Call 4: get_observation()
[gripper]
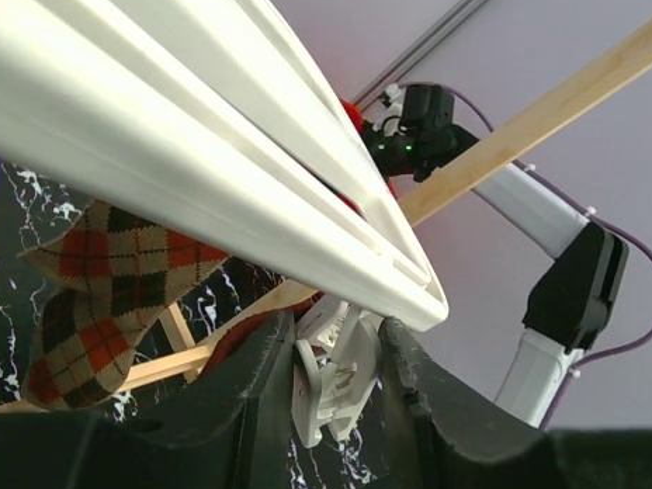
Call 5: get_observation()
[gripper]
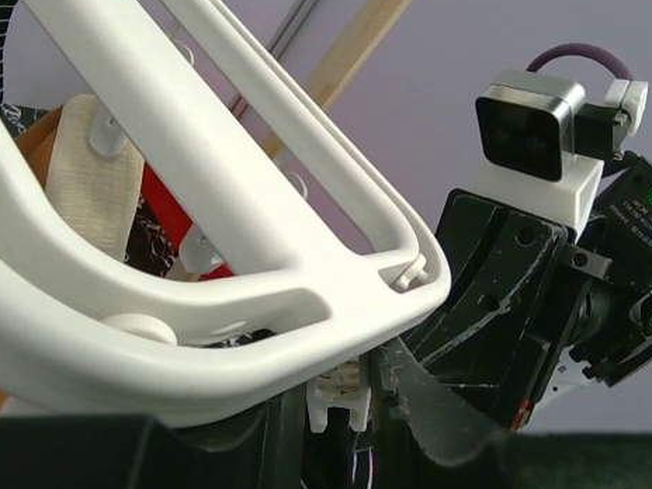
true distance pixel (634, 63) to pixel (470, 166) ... 27.8 cm
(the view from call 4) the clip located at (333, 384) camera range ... 14.7 cm
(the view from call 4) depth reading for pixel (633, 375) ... 79.4 cm
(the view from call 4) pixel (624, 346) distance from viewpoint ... 79.6 cm
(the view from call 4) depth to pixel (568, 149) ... 88.2 cm
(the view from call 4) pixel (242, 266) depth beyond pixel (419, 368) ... 65.6 cm
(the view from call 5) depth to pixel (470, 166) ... 90.8 cm
